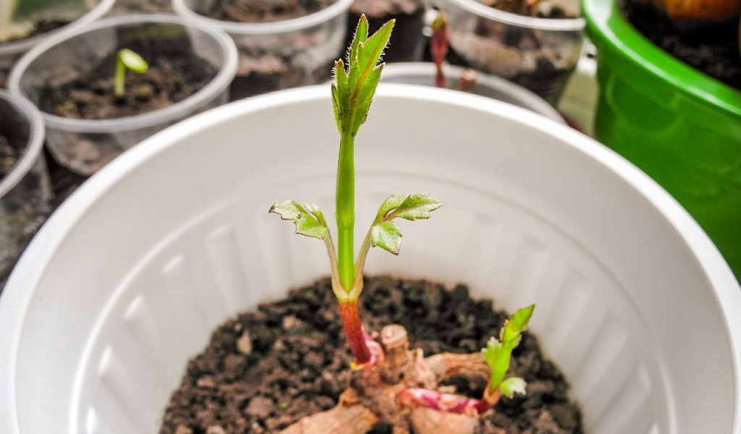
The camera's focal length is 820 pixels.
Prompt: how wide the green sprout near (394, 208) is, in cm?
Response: About 3.7 cm

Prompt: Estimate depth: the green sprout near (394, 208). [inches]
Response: About 7.5 in

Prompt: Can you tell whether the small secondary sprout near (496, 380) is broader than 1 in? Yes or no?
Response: No

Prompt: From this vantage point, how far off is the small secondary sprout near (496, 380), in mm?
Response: About 211 mm

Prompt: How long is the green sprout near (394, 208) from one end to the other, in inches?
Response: About 3.1 in

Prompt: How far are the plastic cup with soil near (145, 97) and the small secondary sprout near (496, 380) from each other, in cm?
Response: About 20.2 cm

